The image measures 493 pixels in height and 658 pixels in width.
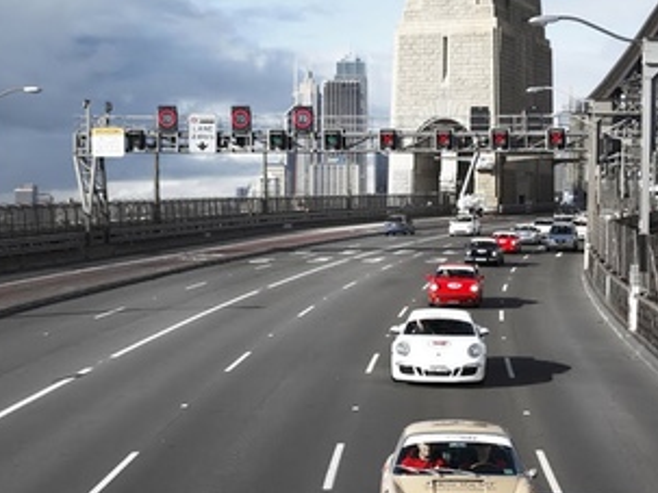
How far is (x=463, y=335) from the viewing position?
80.7 ft

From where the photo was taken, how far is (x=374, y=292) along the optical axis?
46173 mm

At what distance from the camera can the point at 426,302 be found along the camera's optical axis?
41621mm

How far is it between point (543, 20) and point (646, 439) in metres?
16.5

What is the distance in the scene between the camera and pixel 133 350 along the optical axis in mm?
29503

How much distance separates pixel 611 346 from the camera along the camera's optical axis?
3112 centimetres

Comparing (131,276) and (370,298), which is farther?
(131,276)

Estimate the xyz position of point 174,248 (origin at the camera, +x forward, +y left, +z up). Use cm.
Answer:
(7603, 926, -14)

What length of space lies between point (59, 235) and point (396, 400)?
1651 inches

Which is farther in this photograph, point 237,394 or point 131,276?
point 131,276

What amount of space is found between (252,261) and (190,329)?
30.5 m

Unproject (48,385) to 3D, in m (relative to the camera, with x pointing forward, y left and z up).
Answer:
(24.16, 5.33, -2.65)

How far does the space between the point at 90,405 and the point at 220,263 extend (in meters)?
40.5

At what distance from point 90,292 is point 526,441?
28.7 m

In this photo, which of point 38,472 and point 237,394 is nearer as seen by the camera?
point 38,472

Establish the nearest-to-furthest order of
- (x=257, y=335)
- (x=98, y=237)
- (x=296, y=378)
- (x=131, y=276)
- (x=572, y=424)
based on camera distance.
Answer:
1. (x=572, y=424)
2. (x=296, y=378)
3. (x=257, y=335)
4. (x=131, y=276)
5. (x=98, y=237)

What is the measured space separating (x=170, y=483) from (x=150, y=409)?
5718mm

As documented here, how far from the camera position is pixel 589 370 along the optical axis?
87.8 ft

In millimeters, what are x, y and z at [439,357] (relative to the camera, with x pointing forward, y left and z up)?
(23994, -2126, -2127)

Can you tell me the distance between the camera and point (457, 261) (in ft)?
208

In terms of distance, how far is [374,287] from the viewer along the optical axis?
4820cm

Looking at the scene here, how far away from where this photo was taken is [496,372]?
26.3 meters

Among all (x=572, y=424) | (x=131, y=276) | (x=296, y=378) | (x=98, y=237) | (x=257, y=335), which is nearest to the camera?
(x=572, y=424)
